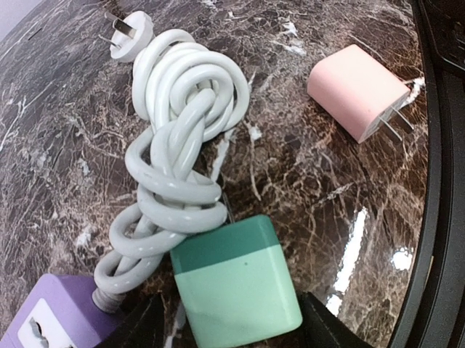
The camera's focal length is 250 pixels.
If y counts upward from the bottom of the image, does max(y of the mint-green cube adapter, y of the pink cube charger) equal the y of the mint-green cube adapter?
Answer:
no
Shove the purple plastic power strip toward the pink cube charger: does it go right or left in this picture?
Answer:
right
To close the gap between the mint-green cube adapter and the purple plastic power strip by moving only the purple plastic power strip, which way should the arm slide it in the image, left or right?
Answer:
right
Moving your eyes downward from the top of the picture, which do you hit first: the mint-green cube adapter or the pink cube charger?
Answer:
the pink cube charger
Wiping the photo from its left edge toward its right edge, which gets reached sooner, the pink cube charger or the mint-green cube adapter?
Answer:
the mint-green cube adapter
